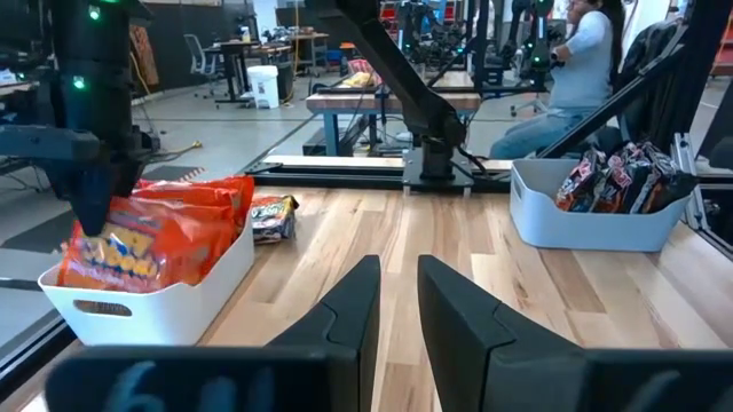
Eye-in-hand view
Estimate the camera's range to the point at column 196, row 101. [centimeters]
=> About 611.3 cm
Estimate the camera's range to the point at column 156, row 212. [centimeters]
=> About 37.7 cm
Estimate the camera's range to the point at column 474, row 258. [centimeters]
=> About 48.9 cm
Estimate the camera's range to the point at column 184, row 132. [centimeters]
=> About 472.2 cm
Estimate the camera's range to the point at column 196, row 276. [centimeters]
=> About 36.1 cm
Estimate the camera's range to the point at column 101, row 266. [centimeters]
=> About 34.0 cm
